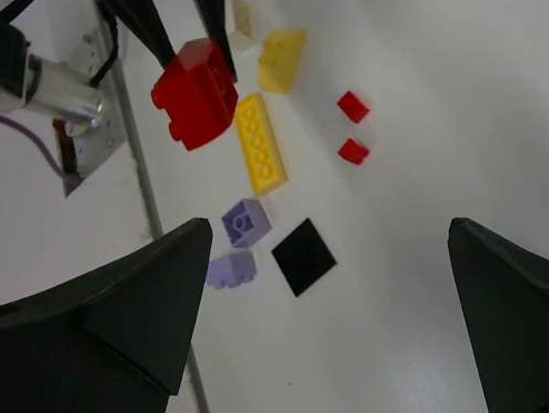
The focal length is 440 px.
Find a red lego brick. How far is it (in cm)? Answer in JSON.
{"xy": [196, 91], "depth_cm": 18.2}
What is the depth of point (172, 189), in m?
0.465
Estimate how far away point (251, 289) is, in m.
0.389
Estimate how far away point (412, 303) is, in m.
0.315
